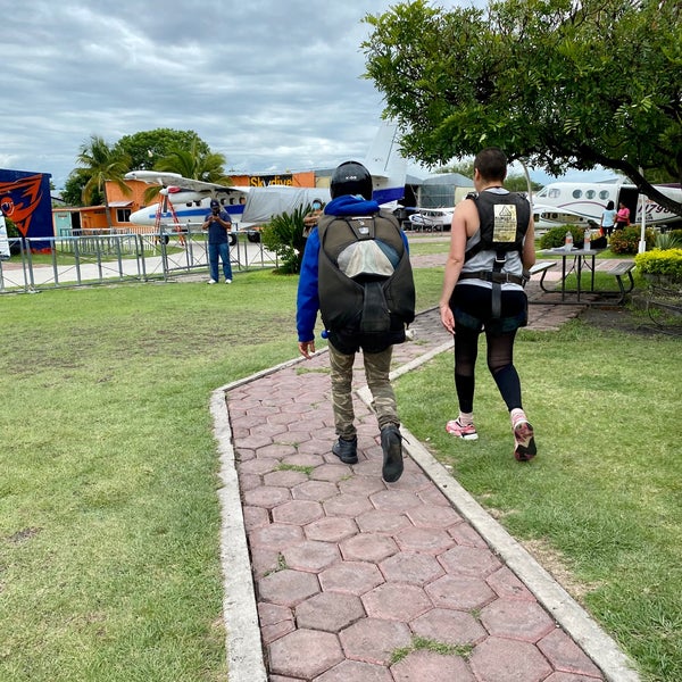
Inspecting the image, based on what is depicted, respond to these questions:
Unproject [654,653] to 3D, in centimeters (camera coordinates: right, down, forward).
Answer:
(108, 107, 220)

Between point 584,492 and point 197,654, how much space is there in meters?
2.18

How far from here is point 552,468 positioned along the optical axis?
12.4ft

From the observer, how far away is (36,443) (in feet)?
14.8

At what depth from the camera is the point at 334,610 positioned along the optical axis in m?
2.53

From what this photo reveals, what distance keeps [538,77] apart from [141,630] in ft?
24.2

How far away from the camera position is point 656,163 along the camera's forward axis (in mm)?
10273

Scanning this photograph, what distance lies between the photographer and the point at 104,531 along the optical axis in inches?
125

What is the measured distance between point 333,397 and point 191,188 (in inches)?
1104

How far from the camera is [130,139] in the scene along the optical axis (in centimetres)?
7044

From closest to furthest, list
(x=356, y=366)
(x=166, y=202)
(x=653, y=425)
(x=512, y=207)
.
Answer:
(x=512, y=207) → (x=653, y=425) → (x=356, y=366) → (x=166, y=202)

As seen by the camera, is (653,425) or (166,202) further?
(166,202)

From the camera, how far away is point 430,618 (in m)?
2.45

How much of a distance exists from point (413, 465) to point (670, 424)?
6.31ft

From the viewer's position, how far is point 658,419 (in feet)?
14.9

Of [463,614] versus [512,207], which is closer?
[463,614]

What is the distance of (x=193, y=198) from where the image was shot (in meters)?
30.8

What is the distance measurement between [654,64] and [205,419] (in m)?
6.29

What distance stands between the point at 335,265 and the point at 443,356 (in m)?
3.53

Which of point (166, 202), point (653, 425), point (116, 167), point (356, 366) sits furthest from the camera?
point (116, 167)

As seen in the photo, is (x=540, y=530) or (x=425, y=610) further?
(x=540, y=530)

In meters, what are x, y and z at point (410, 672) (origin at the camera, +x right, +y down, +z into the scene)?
(0.24, 1.13, 2.17)

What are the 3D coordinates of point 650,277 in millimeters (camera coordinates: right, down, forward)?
(4031, -821, 8305)
